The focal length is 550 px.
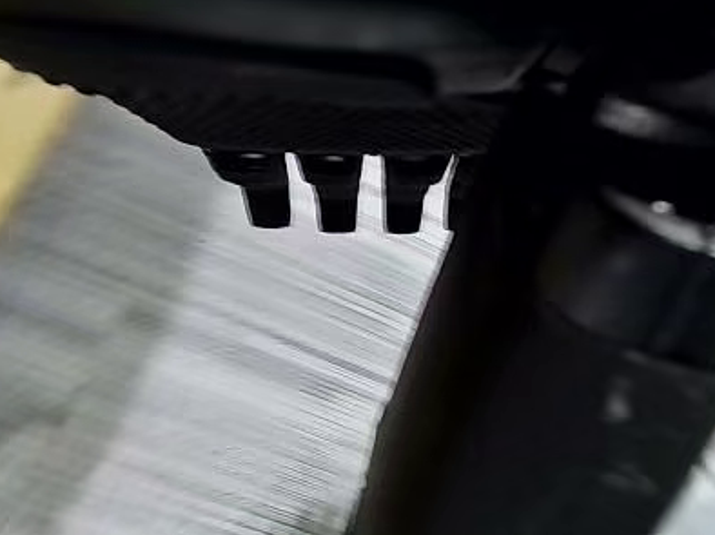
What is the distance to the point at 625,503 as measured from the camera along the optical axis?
2.05 inches

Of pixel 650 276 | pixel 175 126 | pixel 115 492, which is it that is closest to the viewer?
pixel 650 276

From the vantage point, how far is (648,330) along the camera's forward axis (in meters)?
0.04

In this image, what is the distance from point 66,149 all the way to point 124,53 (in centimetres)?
74.8

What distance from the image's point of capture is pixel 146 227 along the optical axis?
0.71 metres

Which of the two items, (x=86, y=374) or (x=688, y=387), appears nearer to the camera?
(x=688, y=387)

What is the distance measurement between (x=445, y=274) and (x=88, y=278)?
68.1 centimetres

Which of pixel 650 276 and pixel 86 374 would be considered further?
pixel 86 374

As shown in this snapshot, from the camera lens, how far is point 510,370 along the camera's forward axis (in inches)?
2.01

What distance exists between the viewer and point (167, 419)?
0.62 metres

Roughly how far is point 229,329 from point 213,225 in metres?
0.14

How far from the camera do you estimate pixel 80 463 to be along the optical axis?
22.74 inches

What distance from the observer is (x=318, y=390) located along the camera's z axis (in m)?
0.69

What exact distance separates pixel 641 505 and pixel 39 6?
2.95 inches

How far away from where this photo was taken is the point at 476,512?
0.192 feet

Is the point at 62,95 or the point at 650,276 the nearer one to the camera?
the point at 650,276

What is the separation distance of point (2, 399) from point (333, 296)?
1.269ft

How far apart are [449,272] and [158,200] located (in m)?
0.73

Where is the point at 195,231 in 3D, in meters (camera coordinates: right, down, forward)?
(-0.210, -0.046, 0.728)

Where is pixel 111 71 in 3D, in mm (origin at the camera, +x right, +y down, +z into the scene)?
(-27, -22, 64)

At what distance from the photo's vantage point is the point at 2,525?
1.759ft

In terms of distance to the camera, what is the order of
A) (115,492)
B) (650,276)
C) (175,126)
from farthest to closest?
(115,492) > (175,126) > (650,276)

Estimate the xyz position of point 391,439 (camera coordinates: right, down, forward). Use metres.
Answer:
(0.004, 0.020, 0.061)
